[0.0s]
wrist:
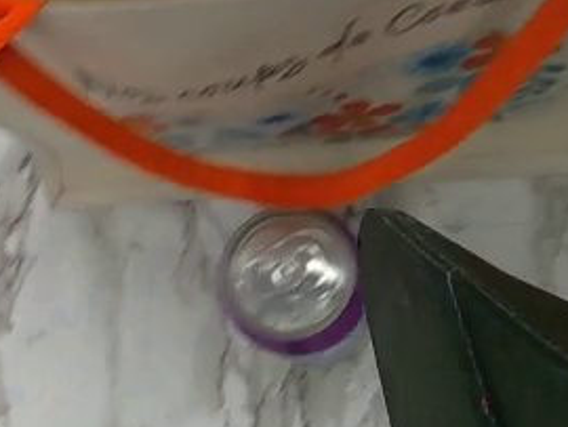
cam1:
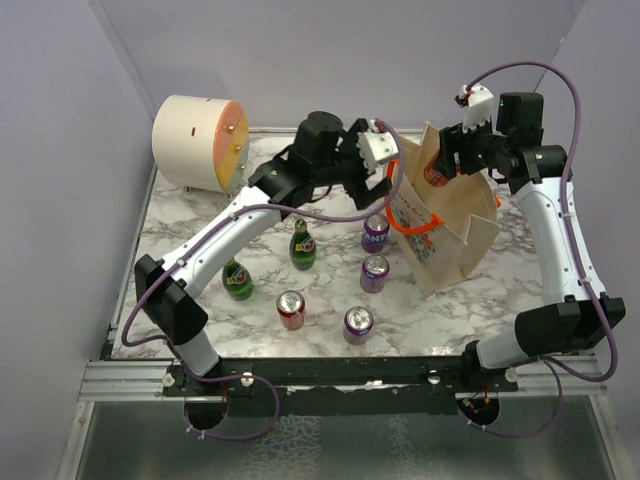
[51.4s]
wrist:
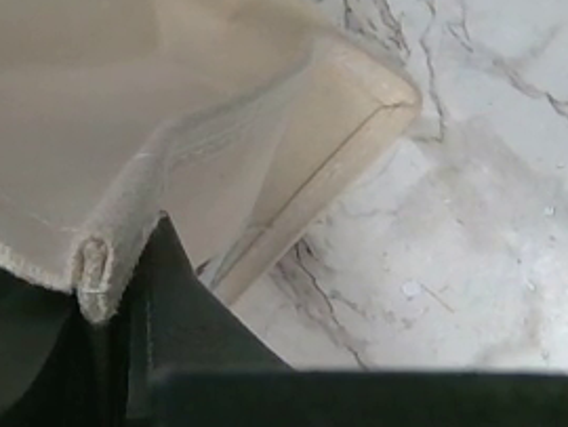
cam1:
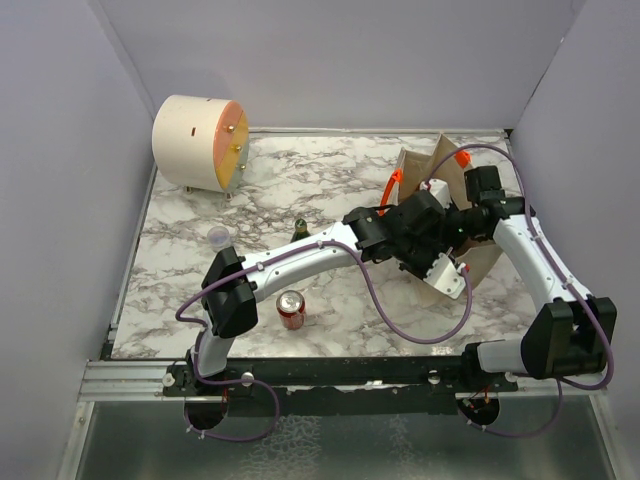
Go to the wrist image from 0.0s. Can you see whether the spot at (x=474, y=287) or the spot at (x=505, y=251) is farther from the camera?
The spot at (x=505, y=251).
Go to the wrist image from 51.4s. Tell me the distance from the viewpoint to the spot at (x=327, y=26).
322 millimetres.
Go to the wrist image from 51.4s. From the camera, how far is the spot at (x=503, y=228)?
317 millimetres.
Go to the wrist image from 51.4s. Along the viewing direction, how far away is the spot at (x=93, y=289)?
101 millimetres.
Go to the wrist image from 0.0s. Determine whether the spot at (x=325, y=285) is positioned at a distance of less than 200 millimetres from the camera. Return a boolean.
False
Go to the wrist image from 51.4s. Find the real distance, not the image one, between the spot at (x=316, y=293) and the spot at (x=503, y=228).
78 millimetres.
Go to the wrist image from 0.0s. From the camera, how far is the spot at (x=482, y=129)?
462 millimetres.
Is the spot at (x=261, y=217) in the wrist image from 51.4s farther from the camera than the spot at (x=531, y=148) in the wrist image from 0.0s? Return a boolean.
False
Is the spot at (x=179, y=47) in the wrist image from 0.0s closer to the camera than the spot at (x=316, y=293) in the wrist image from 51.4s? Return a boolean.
True
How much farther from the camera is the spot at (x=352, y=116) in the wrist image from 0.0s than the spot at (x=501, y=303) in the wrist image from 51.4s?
58 millimetres.
